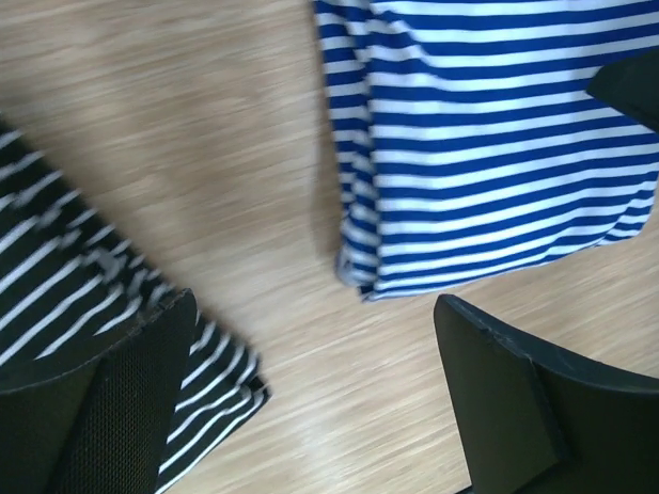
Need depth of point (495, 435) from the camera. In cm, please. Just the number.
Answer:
9.8
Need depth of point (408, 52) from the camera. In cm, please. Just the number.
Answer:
16.5
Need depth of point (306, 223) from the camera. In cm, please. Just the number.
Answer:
20.7
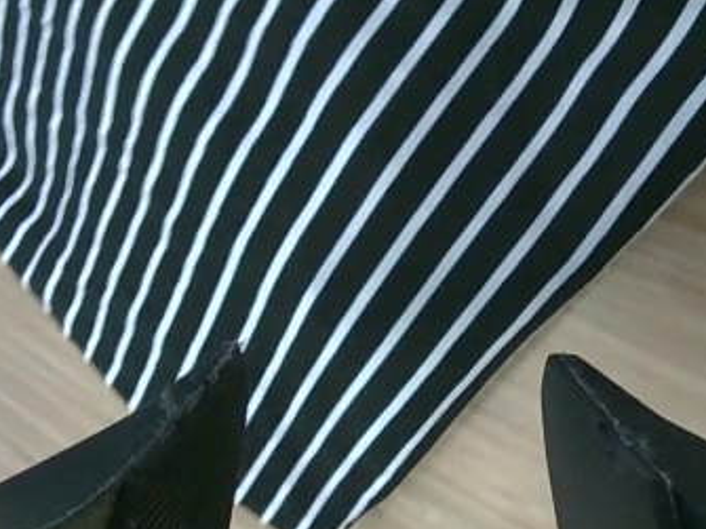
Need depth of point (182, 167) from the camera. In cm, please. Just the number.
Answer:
19.0
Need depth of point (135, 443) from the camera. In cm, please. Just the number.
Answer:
10.1
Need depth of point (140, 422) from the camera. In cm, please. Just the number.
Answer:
11.0
